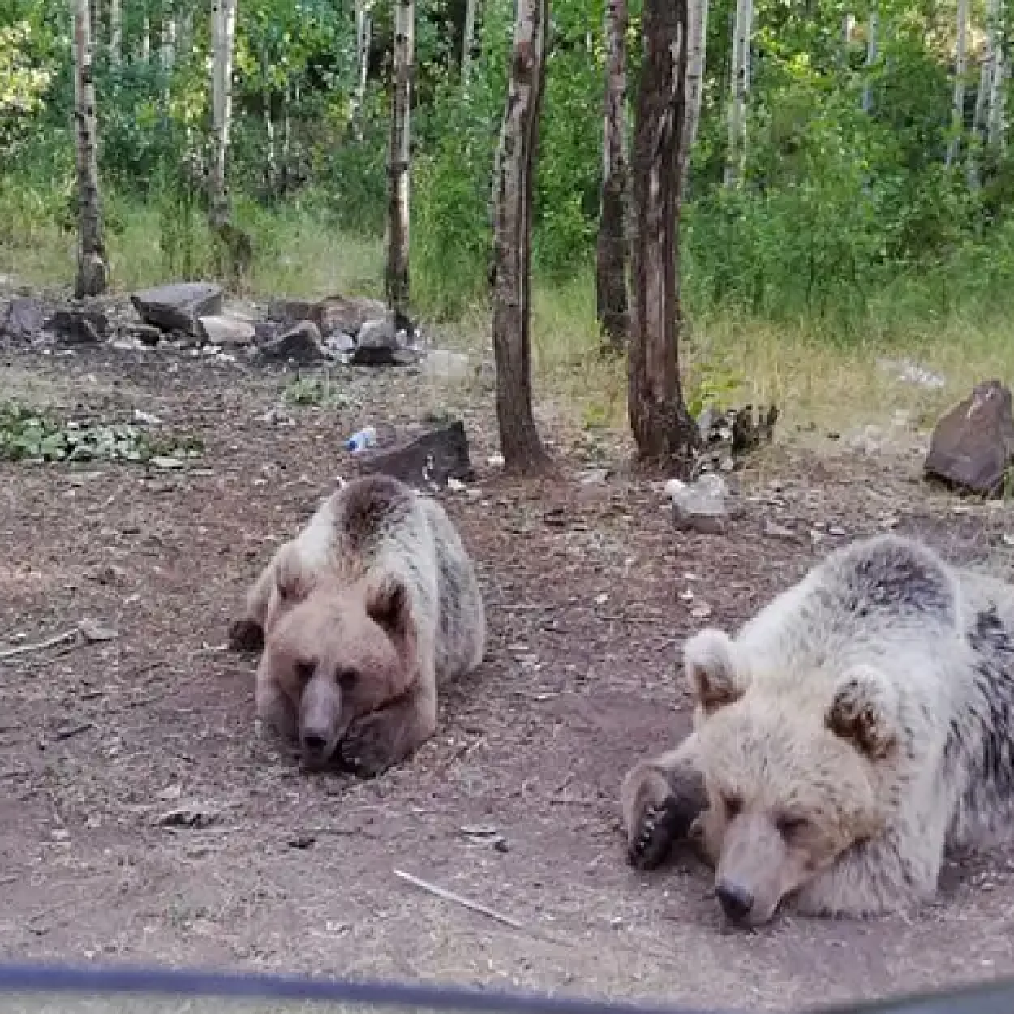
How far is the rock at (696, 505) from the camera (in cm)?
687.5
